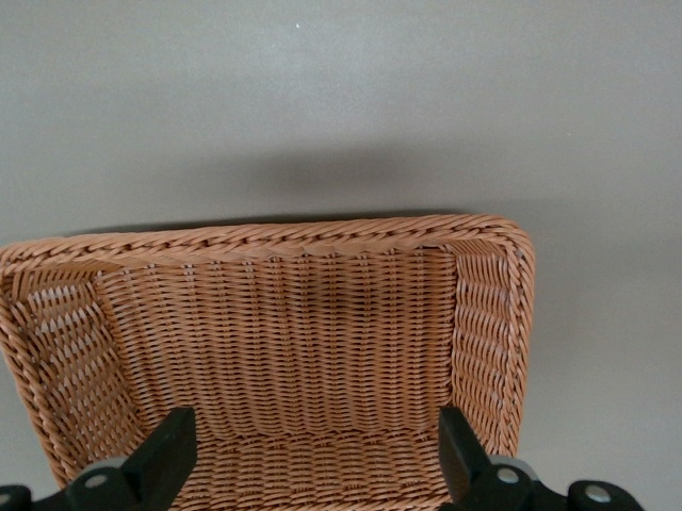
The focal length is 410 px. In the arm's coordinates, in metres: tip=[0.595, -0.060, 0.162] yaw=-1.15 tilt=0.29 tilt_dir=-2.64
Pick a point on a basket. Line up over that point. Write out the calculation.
Basket: at (266, 235)
Spot straight below the gripper: (324, 266)
Offset right in the picture ≈ -0.032 m
Offset up in the picture ≈ 0.042 m
Picture right, in the arm's axes = (cos(yaw), sin(yaw)) = (cos(-1.15), sin(-1.15)) = (0.408, -0.913)
Picture up, in the arm's axes = (-sin(yaw), cos(yaw)) = (0.913, 0.408)
Move = offset right · picture right + offset up · picture up = -0.032 · (0.408, -0.913) + 0.042 · (0.913, 0.408) = (0.025, 0.046) m
Goal = tip + move = (0.595, -0.060) + (0.025, 0.046) = (0.620, -0.014) m
Length of the move = √(0.025² + 0.046²) = 0.052 m
Lined up before the move (within 0.02 m)? 0.052 ≥ 0.02, so no
